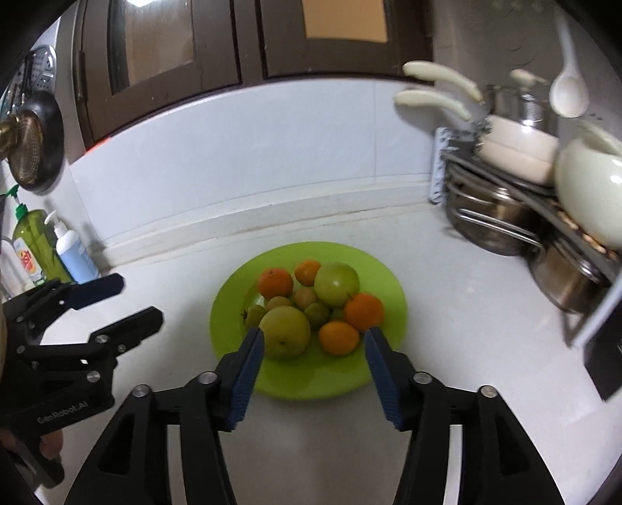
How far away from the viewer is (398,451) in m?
0.148

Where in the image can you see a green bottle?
(35, 241)

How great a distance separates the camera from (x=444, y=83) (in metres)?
0.340

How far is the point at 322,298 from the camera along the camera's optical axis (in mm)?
255

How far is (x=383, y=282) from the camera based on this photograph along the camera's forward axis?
0.909 feet

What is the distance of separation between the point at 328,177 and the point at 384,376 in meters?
0.384

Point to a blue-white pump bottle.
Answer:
(76, 255)

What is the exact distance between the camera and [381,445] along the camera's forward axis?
6.09 inches

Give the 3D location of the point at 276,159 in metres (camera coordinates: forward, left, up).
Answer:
(0.368, 0.064, 0.180)

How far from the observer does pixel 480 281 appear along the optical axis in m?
0.284

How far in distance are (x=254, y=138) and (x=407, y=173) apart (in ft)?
0.980

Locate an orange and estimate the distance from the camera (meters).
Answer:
(339, 337), 0.210 meters

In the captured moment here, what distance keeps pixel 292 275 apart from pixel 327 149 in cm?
22.6

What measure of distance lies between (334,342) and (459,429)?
15.0cm

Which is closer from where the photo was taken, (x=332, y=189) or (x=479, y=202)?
(x=479, y=202)

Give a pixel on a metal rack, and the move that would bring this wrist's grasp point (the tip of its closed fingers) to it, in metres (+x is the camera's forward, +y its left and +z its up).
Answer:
(502, 183), offset (0.123, -0.270, 0.157)

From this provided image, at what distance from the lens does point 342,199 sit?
42.5 centimetres

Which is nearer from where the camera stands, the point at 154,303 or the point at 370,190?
the point at 154,303

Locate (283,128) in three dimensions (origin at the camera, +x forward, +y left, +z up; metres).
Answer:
(0.337, 0.050, 0.222)

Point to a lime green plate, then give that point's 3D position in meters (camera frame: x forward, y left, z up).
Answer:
[389,280], at (0.277, -0.089, -0.016)

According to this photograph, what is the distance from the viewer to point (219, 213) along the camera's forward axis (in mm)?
397

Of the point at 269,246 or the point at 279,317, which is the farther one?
the point at 269,246
